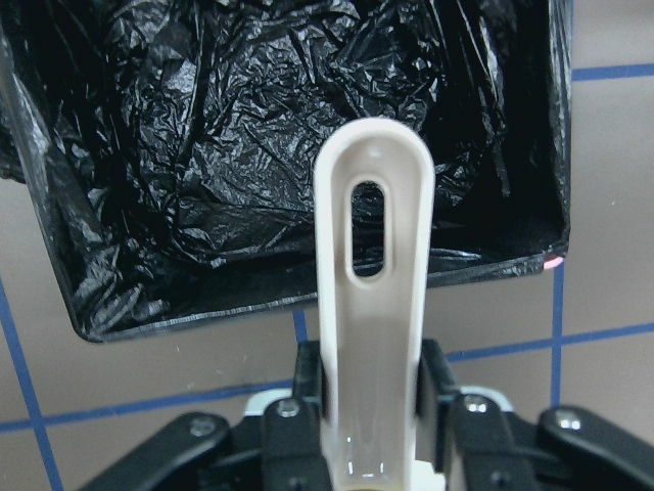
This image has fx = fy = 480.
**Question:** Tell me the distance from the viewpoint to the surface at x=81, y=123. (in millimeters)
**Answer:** ~298 millimeters.

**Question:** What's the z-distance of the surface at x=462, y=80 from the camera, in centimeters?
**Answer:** ~35.2 centimeters.

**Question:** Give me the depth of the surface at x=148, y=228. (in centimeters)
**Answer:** ~35.4 centimeters.

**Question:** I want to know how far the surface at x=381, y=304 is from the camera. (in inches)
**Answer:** ~6.0 inches.

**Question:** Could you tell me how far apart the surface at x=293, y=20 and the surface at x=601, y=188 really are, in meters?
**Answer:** ~0.299 meters.

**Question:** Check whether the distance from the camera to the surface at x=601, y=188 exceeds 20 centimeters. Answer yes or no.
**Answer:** Yes.

